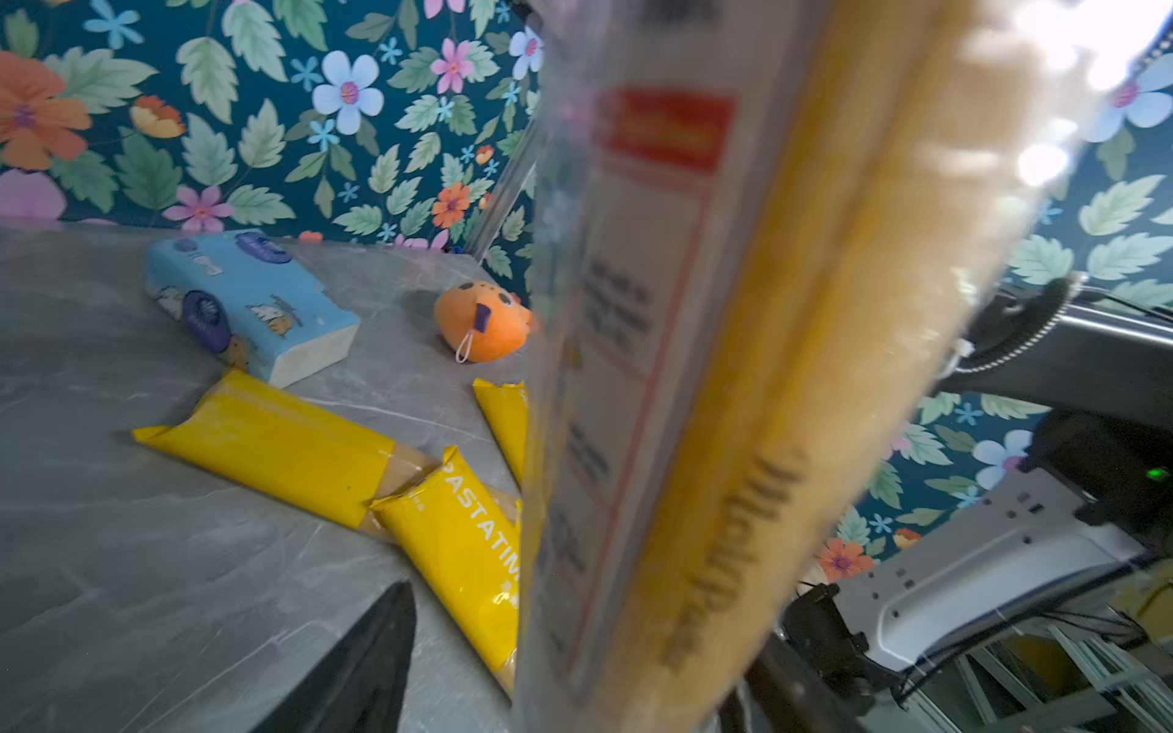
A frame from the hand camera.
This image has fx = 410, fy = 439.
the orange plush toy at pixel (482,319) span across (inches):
4
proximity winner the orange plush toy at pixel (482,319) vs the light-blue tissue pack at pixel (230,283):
light-blue tissue pack
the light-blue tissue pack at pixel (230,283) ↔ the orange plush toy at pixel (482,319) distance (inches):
9
